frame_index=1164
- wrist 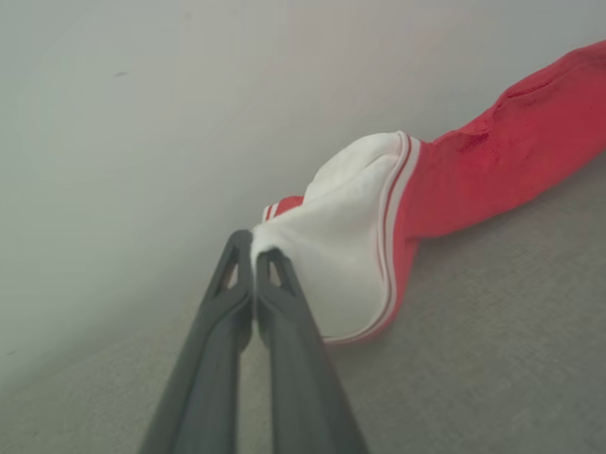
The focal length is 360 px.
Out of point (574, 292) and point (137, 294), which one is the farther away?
point (137, 294)
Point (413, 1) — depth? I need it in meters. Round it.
around 0.38 meters
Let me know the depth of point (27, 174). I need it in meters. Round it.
around 0.33 meters
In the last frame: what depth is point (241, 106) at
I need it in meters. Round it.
around 0.37 meters
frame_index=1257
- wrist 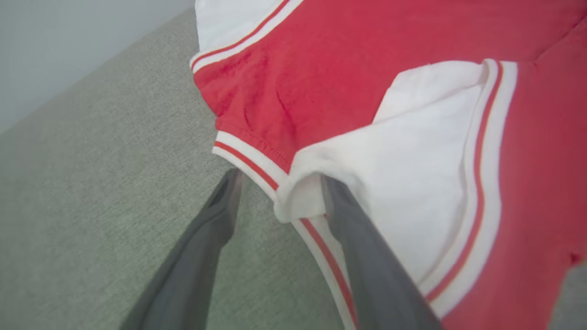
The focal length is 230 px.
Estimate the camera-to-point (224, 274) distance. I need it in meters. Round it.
around 0.12 meters
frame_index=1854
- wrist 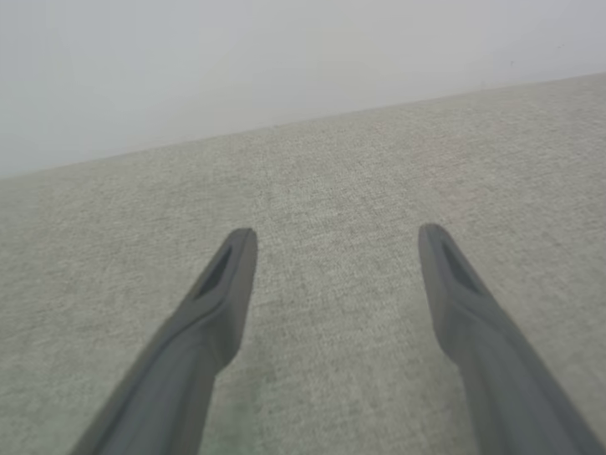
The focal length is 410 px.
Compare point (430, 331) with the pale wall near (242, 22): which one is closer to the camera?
point (430, 331)
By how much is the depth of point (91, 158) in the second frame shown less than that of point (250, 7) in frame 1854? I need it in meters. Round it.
0.16 meters
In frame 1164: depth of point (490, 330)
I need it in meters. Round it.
around 0.22 meters
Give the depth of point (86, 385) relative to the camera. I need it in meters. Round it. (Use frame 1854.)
around 0.12 meters
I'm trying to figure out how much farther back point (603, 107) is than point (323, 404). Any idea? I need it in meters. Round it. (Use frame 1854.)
around 0.12 meters
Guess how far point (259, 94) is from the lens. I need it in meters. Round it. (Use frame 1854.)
around 0.37 meters
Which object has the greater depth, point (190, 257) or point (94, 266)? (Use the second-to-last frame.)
point (94, 266)
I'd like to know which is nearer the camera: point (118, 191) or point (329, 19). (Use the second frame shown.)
point (118, 191)
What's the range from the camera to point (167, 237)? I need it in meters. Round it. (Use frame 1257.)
around 0.13 meters
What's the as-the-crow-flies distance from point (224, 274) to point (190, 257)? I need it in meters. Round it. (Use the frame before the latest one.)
around 0.06 meters
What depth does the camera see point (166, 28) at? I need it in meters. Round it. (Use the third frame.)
around 0.33 meters
